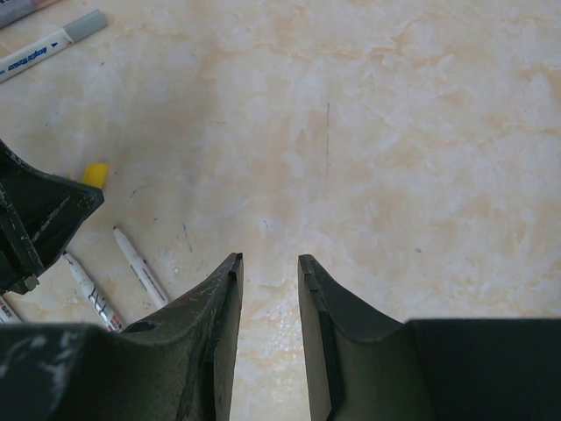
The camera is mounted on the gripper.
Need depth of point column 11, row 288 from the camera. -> About 18.2 cm.
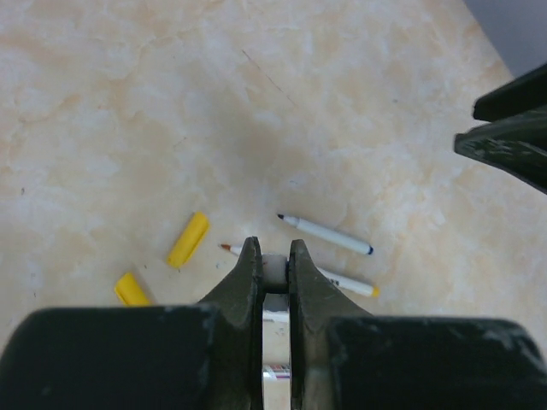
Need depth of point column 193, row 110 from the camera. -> About 25.7 cm.
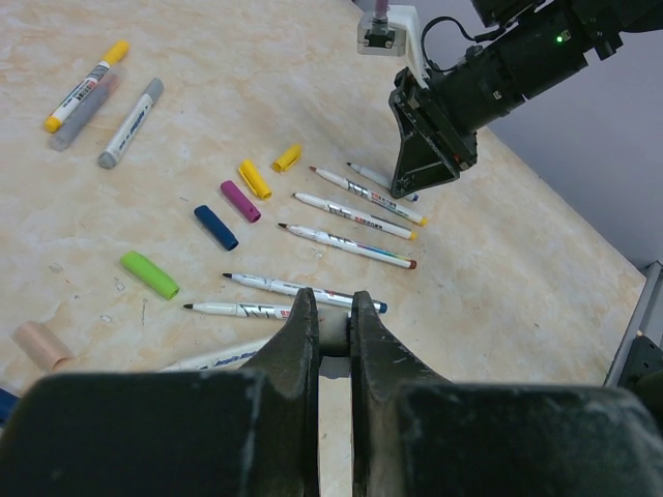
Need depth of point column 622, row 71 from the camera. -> About 56.4 cm.
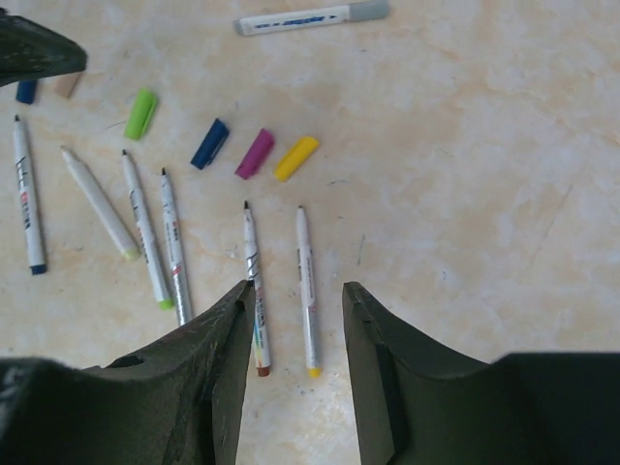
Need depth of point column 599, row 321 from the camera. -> About 28.0 cm.
